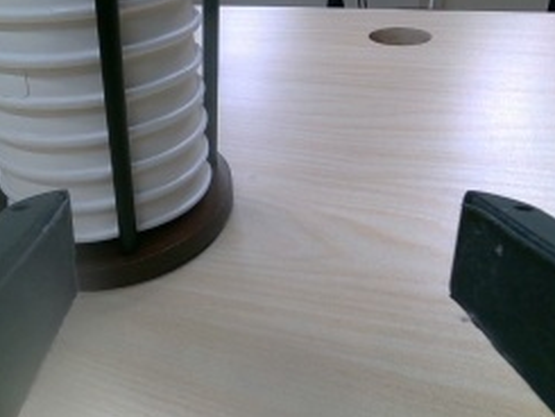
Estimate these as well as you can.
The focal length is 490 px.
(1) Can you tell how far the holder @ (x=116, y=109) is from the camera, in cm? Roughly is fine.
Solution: 15 cm
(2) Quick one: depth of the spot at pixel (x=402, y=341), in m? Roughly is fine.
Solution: 0.17 m
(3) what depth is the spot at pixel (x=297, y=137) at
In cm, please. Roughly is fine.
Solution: 28 cm
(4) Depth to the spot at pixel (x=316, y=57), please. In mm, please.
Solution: 379 mm
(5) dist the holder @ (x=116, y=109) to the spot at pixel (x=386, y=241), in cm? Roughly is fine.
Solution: 12 cm
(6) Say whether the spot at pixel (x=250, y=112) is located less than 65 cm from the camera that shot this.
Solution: yes
